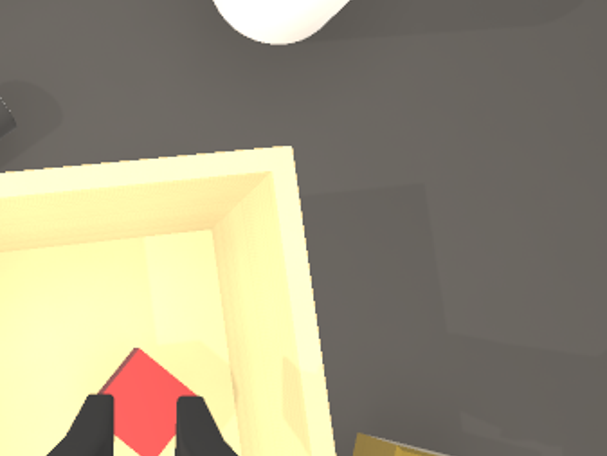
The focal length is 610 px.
Q: please estimate depth for the block at (x=144, y=404)
A: 19.9 centimeters.
Q: Can you tell how far the spot at (x=209, y=249) is from the camera?
A: 24.7 centimeters.
Q: please estimate depth for the bin at (x=47, y=330)
A: 21.8 centimeters.
Q: Determine whether the spot at (x=191, y=161) is positioned farther from the camera than the spot at (x=35, y=110). Yes or no?
A: No.
Q: depth from camera for the spot at (x=47, y=278)
A: 22.2 centimeters.
Q: How far is the spot at (x=67, y=209) from where the picture was taken?
A: 17.1 centimeters.
